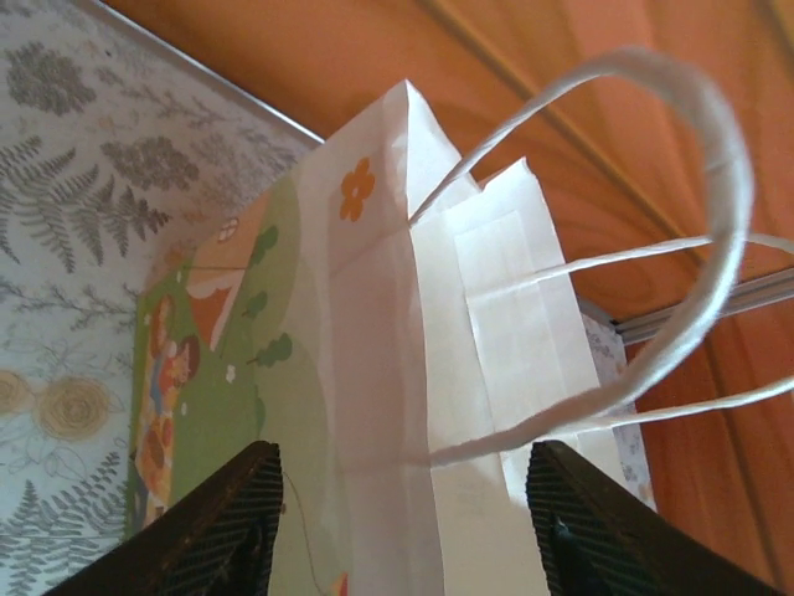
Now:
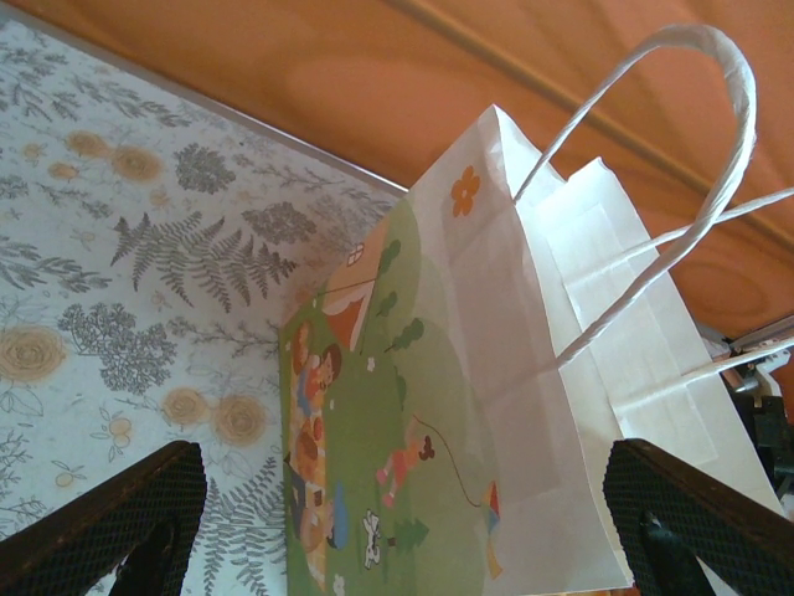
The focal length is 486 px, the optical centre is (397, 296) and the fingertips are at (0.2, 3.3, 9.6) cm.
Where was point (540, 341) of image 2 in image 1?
[414, 421]
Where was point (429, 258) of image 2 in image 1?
[308, 263]
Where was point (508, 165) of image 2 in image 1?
[410, 168]
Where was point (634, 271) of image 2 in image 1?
[542, 297]
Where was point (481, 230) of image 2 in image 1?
[369, 248]
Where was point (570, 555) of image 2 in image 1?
out of view
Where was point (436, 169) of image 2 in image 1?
[327, 149]
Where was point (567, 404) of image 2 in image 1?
[436, 517]
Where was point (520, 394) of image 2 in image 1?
[385, 479]
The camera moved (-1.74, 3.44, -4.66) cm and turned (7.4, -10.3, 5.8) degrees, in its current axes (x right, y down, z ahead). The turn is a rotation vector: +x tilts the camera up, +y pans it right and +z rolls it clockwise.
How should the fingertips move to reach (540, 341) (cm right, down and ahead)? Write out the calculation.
Match in image 1: (414, 421)
Lens distortion: small
With the camera's turn undone = (414, 421) rotated by (-7.4, 10.3, -5.8) degrees = (523, 488)
Shift in y = 488 - 341 = 147 px
Pixels from centre = 488 - 296 = 192 px
Depth = (focal length · move down - pixels from centre · move ahead) / shift = (486 · 3.44 - 192 · (-4.66)) / 147 = (1671.84 - (-894.72)) / 147 = 2566.56 / 147 = 17.5 cm
Right of the camera = (x - centre x) · depth / focal length = (540 - 397) · 17.5 / 486 = 5.1 cm
Down from the camera = (y - centre y) · depth / focal length = (341 - 296) · 17.5 / 486 = 1.6 cm
Offset = (right, down, depth) - fingertips = (5.1, 1.6, 17.5) - (0.2, 3.3, 9.6) = (4.9, -1.7, 7.9) cm
If I closed now, would that point be between the fingertips? no
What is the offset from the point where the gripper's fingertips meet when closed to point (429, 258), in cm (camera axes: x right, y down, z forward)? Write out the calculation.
Match in image 1: (308, 263)
Lens distortion: small
With the camera's turn undone = (308, 263) rotated by (-7.4, 10.3, -5.8) degrees = (397, 331)
Shift in y = 331 - 258 = 73 px
Pixels from centre = 331 - 296 = 35 px
Depth = (focal length · move down - pixels from centre · move ahead) / shift = (486 · 3.44 - 35 · (-4.66)) / 73 = (1671.84 - (-163.1)) / 73 = 1834.94 / 73 = 25.1 cm
Right of the camera = (x - centre x) · depth / focal length = (429 - 397) · 25.1 / 486 = 1.7 cm
Down from the camera = (y - centre y) · depth / focal length = (258 - 296) · 25.1 / 486 = -2.0 cm
Offset = (right, down, depth) - fingertips = (1.7, -2.0, 25.1) - (0.2, 3.3, 9.6) = (1.5, -5.3, 15.5) cm
If I closed now, would that point be between the fingertips? no
